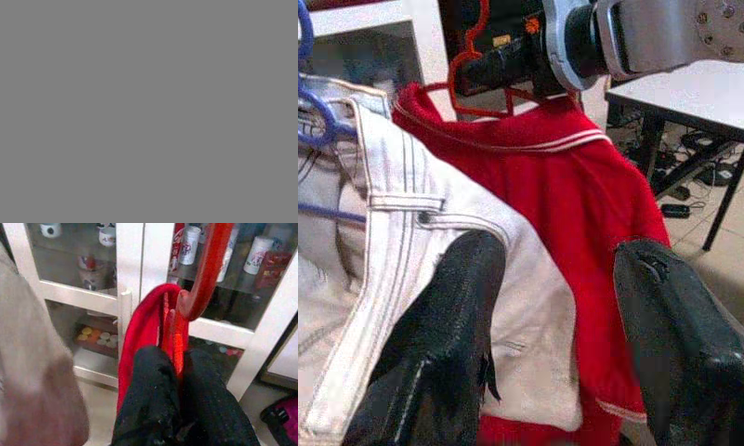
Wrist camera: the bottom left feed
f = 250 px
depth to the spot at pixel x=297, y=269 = 18.1 inches
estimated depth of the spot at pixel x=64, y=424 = 12.7 inches
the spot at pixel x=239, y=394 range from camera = 29.0 inches
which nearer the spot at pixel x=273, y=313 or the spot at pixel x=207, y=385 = The spot at pixel x=207, y=385
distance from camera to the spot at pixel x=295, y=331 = 22.0 inches
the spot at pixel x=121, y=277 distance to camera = 22.6 inches
